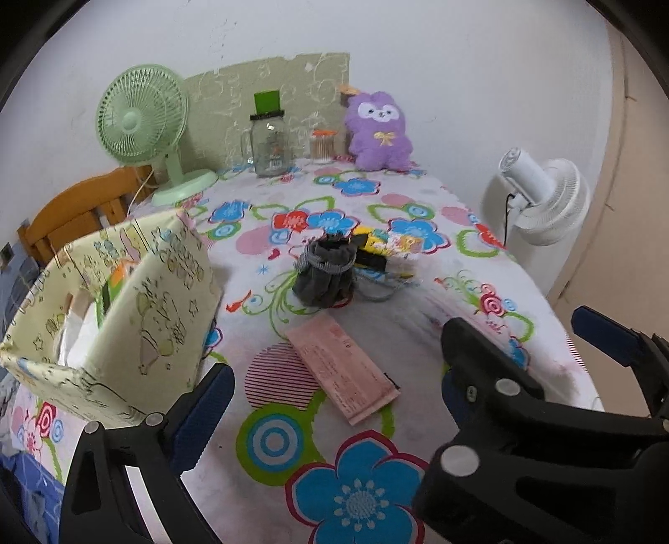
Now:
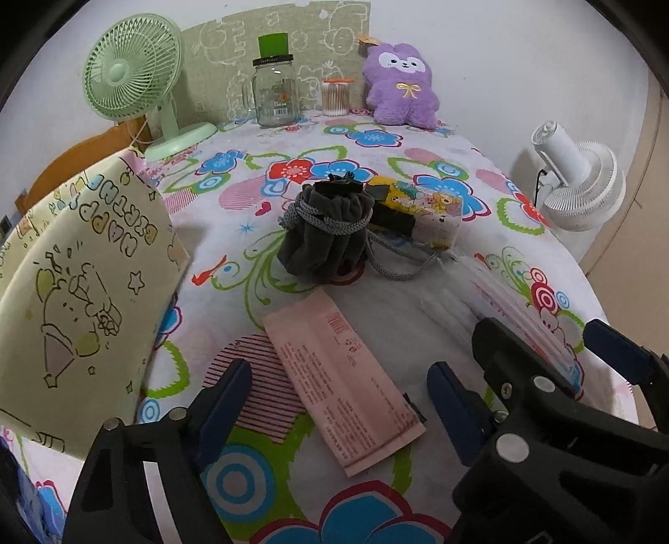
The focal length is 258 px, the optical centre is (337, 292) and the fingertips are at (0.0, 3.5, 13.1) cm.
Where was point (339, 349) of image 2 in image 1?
[339, 346]
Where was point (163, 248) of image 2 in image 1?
[207, 284]
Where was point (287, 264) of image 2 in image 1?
[299, 296]
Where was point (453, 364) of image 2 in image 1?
[417, 353]
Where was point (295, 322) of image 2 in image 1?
[308, 333]
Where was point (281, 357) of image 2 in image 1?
[300, 355]
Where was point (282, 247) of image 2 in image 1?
[296, 284]
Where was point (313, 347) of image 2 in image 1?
[322, 347]
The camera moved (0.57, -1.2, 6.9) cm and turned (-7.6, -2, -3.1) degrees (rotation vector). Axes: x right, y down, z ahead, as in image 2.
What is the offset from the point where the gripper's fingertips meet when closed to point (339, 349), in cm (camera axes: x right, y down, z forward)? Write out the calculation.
Match in image 1: (339, 346)
Lens distortion: small
Corrected for the turn = (339, 346) rotated by (7.6, 2, 3.1) degrees = (346, 311)
Parallax in y = 311 - 349 = -38 px
Pixels from centre = 311 - 292 = 19 px
Depth = (focal length * move down - pixels from centre * move ahead) / parallax = (258 * (-1.2) - 19 * 6.9) / (-38) = (-309.6 - 131.1) / (-38) = -440.7 / (-38) = 11.6 cm
Right of the camera = (x - centre x) * depth / focal length = (339 - 337) * 11.6 / 258 = 0.1 cm
Down from the camera = (y - centre y) * depth / focal length = (349 - 292) * 11.6 / 258 = 2.6 cm
Offset = (right, down, depth) - fingertips = (0.1, 2.6, 11.6) - (0.0, 3.5, 13.1) = (0.1, -0.9, -1.5) cm
Between the fingers? maybe
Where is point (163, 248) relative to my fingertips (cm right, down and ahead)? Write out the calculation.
Match in image 1: (207, 284)
Lens distortion: too large to triangulate
Depth by eye ≈ 13.3 cm
Right of the camera ≈ -10.9 cm
Down from the camera ≈ -2.8 cm
Offset = (right, down, depth) - fingertips = (-10.9, -2.8, 13.3) - (0.0, 3.5, 13.1) = (-10.9, -6.3, 0.2) cm
Between the fingers? no
